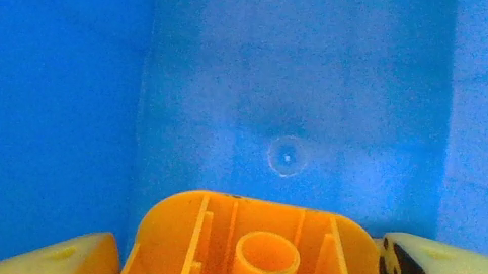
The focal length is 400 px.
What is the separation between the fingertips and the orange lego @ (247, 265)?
Distance is 1.3 cm.
